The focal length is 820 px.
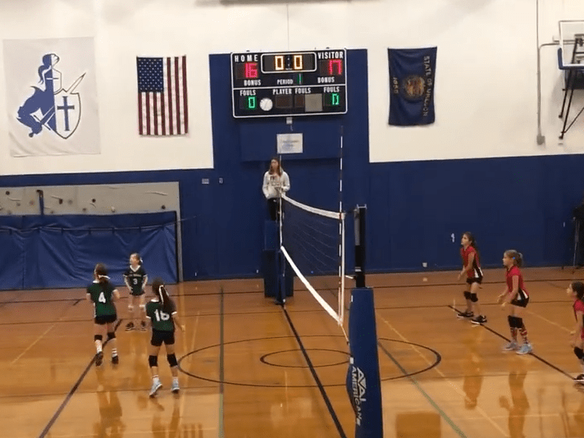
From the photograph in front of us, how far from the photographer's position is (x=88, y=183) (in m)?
23.7

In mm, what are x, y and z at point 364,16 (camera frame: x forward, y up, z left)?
(23927, 5890, -2107)

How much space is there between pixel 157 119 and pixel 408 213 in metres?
7.91

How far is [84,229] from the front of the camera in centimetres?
2298

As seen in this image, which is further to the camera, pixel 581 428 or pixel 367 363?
pixel 581 428

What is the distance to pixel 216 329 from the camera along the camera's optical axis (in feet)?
53.1

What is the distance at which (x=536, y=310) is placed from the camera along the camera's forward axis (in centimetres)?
1744

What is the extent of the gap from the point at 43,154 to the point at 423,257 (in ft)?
38.1

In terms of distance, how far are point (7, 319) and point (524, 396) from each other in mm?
11978

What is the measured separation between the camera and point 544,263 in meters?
24.7

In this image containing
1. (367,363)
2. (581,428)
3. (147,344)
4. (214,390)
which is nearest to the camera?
(367,363)

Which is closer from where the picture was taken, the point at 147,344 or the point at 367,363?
the point at 367,363

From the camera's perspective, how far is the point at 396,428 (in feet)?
31.4

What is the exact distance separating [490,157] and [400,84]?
3436 mm

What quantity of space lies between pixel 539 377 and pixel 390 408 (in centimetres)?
269

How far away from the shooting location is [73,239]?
75.4ft

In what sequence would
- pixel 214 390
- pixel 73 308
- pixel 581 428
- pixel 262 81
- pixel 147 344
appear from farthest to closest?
pixel 262 81 > pixel 73 308 > pixel 147 344 > pixel 214 390 > pixel 581 428

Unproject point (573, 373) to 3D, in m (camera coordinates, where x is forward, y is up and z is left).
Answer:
(12.01, -2.24, -4.08)

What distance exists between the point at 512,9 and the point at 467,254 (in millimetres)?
10822

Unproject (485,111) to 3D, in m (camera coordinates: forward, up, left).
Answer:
(24.29, 3.15, -5.70)

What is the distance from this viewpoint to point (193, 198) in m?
24.0

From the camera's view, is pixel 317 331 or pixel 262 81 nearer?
pixel 317 331

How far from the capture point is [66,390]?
11.7 meters
